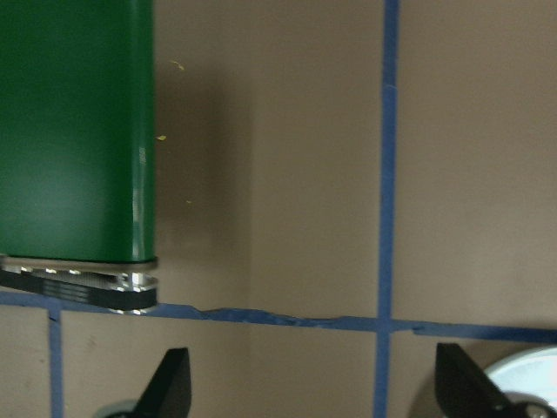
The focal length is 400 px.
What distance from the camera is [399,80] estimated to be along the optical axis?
0.876ft

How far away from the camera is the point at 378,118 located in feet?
0.886

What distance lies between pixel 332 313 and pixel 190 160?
0.481ft

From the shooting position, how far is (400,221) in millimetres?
276

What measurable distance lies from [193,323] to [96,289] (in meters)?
0.088

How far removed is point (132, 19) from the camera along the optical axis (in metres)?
0.210

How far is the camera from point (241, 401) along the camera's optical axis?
0.294m

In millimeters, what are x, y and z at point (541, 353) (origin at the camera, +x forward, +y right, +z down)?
(269, 174, 98)

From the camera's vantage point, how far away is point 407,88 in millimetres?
267

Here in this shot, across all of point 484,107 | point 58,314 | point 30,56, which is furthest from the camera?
point 58,314

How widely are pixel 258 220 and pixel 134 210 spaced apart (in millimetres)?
91

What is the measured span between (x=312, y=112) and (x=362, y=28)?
63 mm

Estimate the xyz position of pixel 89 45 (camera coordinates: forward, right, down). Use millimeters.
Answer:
(211, -101, -86)

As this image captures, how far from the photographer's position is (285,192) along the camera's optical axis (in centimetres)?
27.9

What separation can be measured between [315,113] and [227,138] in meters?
0.063

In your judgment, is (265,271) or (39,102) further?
(265,271)

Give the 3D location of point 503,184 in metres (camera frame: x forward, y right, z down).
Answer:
(0.268, 0.148, -0.016)

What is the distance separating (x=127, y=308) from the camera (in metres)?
0.222

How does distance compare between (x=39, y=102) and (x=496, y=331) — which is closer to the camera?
(x=39, y=102)

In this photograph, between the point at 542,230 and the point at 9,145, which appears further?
the point at 542,230

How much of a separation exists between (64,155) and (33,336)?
6.58 inches

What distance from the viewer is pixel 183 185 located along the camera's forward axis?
0.283 metres

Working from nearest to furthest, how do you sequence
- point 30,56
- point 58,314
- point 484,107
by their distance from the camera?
point 30,56 → point 484,107 → point 58,314
